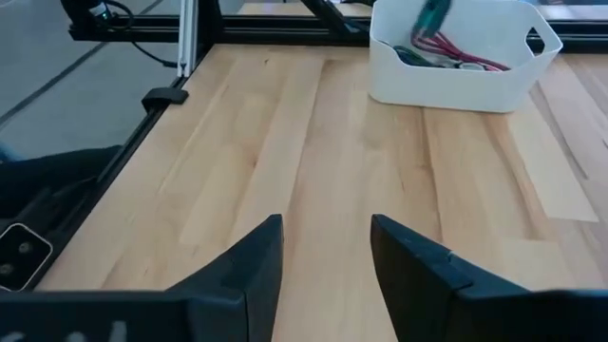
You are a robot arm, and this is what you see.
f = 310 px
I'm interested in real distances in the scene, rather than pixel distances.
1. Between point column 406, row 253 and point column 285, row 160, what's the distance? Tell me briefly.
~26.4cm
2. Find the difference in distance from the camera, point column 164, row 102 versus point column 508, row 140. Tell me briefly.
Looks like 7.4cm.
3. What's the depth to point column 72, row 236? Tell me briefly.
It's roughly 28.2cm from the lens.
